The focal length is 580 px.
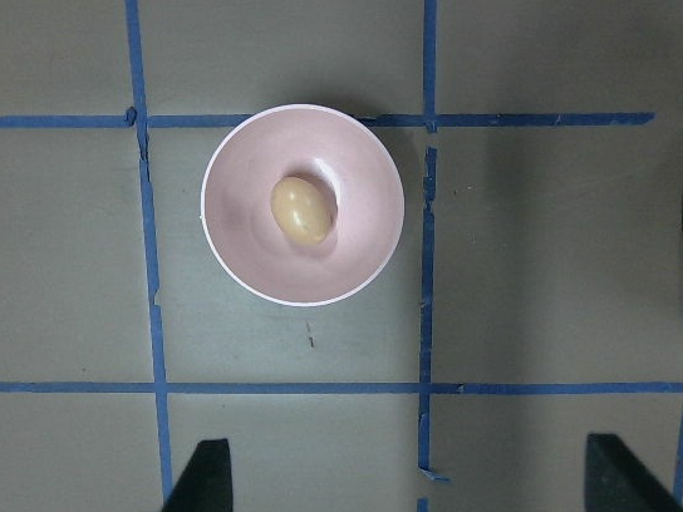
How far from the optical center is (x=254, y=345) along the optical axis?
1.722 ft

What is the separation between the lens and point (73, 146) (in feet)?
1.615

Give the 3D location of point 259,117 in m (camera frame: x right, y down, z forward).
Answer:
(-0.058, -0.098, 0.411)

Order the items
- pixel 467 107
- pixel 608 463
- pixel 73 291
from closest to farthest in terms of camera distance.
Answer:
1. pixel 608 463
2. pixel 467 107
3. pixel 73 291

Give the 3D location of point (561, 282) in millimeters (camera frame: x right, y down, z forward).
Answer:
(191, 23, 500)

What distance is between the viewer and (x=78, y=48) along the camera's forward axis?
47.4cm

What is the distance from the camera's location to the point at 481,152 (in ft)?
1.572

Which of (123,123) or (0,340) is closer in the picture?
(123,123)

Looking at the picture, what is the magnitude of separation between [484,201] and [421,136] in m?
0.077

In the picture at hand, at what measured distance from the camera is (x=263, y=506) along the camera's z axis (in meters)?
0.560

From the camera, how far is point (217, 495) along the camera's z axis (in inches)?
5.36

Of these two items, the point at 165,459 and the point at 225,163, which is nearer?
the point at 225,163

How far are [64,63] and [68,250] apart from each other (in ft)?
0.513

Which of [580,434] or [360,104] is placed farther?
[580,434]

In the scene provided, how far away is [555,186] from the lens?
482 millimetres

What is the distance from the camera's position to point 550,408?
0.526m

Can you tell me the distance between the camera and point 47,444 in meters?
0.555

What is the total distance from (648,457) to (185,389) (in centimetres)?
43.1

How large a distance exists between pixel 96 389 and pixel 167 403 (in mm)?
66

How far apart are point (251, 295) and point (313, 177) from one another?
11.9 centimetres

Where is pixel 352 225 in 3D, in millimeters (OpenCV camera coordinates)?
(9, -26, 482)

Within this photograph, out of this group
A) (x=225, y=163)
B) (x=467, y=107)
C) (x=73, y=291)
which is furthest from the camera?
(x=73, y=291)

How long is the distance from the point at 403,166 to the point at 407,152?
0.46 inches
